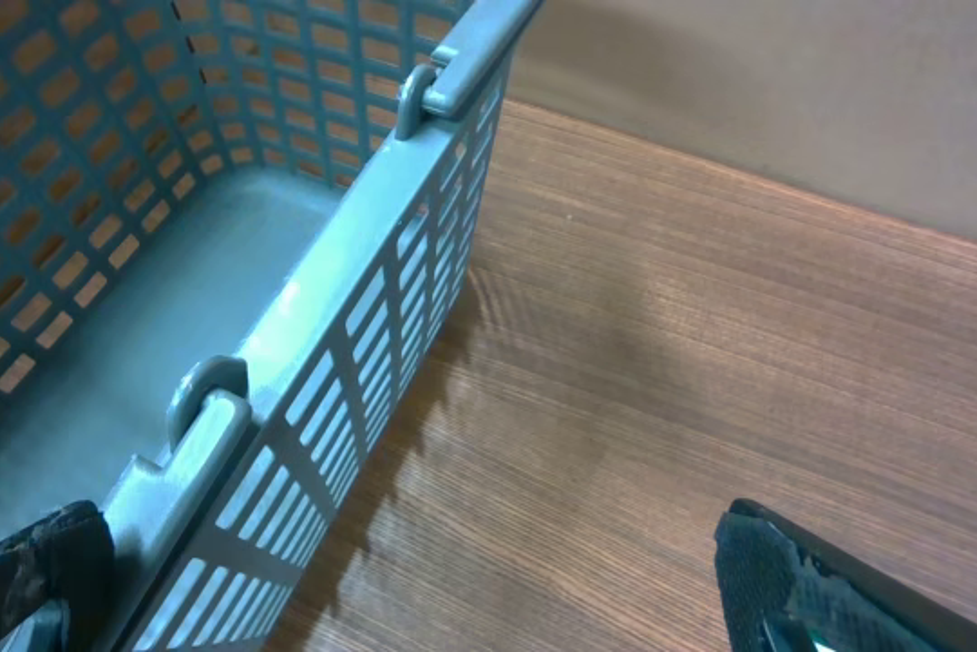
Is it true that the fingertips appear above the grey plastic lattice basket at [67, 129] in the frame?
No.
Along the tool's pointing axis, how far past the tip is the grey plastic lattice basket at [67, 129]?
0.299 meters.
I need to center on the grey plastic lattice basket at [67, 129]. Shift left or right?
Left, judging by the image.
